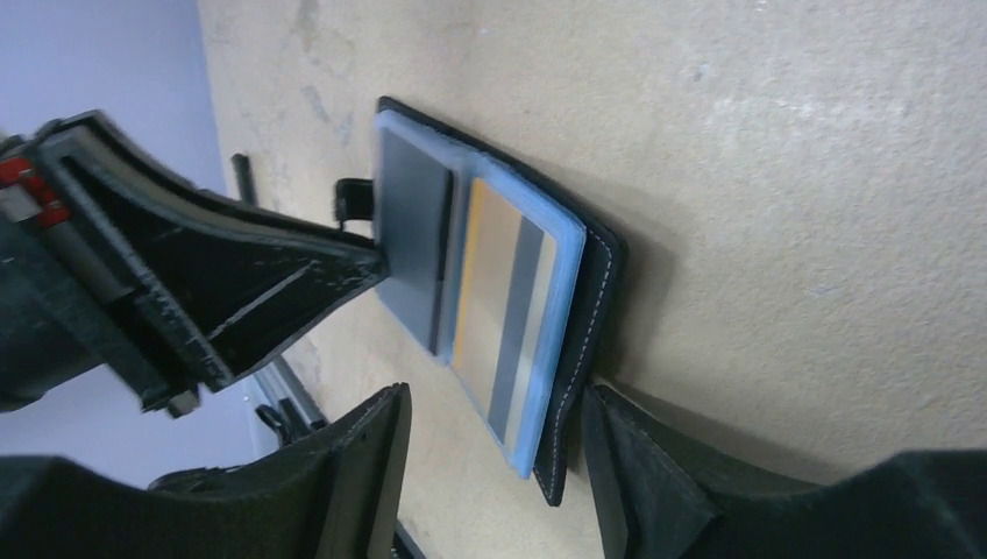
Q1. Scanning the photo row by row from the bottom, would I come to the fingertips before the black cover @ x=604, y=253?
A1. Yes.

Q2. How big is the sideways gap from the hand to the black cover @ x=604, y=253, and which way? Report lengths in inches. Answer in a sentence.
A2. The side offset from the fingertips to the black cover @ x=604, y=253 works out to 1.2 in to the right.

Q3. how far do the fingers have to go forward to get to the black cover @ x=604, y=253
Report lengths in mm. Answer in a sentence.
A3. Depth-wise, along the approach, the black cover @ x=604, y=253 lies in front of the fingers by 22 mm.

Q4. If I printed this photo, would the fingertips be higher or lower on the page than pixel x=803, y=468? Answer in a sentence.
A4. In the photo, the fingertips appear higher than pixel x=803, y=468.

